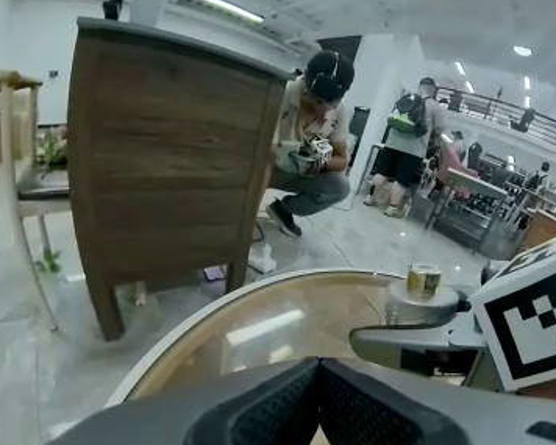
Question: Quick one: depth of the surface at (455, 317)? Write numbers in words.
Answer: Fourteen centimetres

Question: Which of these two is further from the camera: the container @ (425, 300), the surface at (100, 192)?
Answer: The surface at (100, 192)

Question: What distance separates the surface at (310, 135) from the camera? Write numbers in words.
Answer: One hundred nine centimetres

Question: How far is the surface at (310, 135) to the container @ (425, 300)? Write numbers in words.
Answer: One hundred four centimetres

